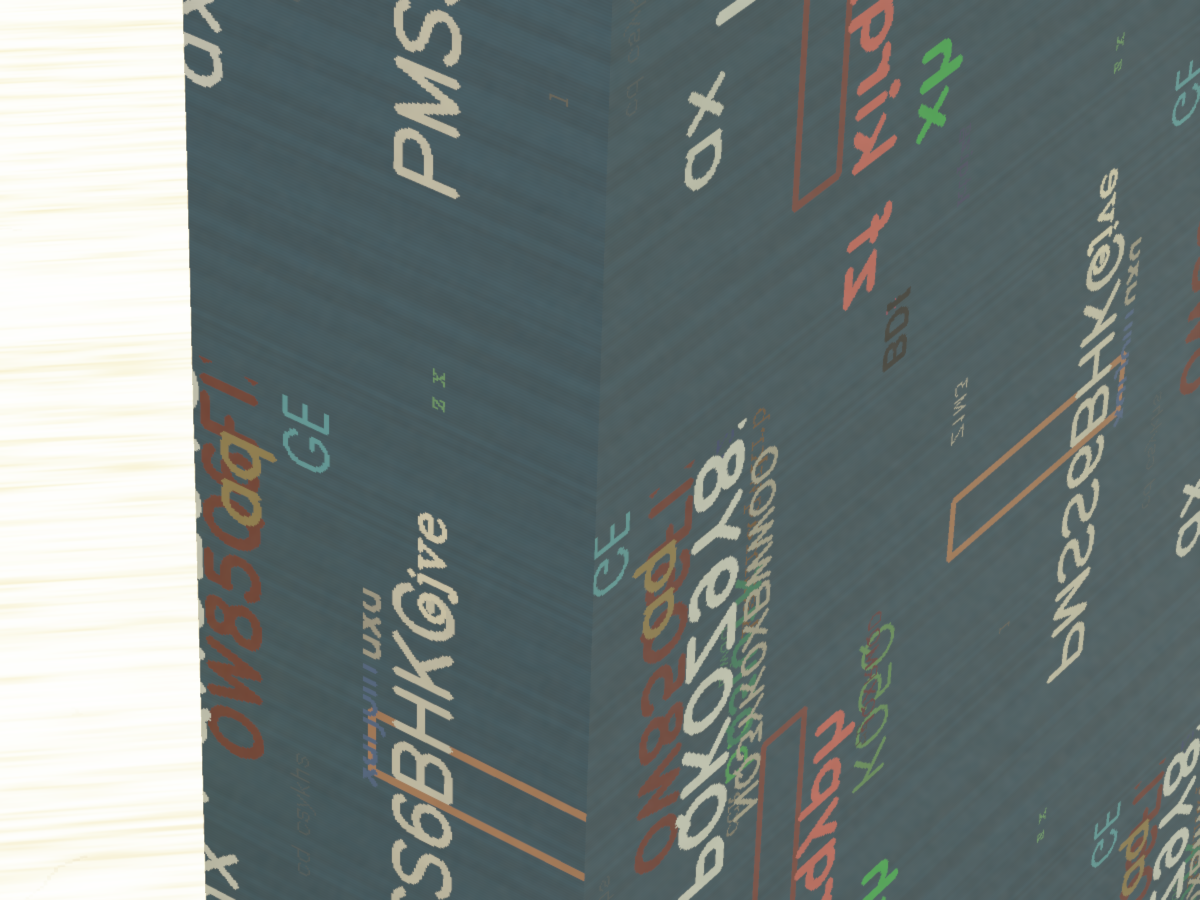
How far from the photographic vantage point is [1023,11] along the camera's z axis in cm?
53.3

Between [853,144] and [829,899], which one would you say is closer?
[853,144]

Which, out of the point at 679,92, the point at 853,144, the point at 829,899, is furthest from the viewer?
the point at 829,899

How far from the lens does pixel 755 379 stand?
514 millimetres

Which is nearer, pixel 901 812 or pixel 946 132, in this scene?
pixel 946 132

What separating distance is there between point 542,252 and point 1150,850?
199mm

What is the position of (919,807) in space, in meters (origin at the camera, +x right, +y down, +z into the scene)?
(0.037, 0.041, 0.588)

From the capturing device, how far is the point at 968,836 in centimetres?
60.3

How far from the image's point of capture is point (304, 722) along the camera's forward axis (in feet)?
1.77

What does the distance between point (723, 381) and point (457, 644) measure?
0.04m

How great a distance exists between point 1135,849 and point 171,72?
379 mm

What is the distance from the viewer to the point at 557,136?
47.5 cm

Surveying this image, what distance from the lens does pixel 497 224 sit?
486mm

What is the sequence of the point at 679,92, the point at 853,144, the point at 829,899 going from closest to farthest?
the point at 679,92
the point at 853,144
the point at 829,899

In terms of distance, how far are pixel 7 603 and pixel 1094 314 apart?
30.9cm

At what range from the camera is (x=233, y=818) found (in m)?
0.56

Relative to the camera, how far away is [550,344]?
48.9 centimetres

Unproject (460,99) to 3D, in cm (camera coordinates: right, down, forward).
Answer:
(-1.3, -3.3, 48.1)

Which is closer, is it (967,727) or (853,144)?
(853,144)

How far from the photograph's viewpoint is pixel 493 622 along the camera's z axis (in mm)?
514

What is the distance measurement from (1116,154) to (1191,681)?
0.332 ft

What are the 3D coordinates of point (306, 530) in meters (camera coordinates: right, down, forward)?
(-0.030, 0.008, 0.525)

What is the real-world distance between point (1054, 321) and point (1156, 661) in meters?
0.08
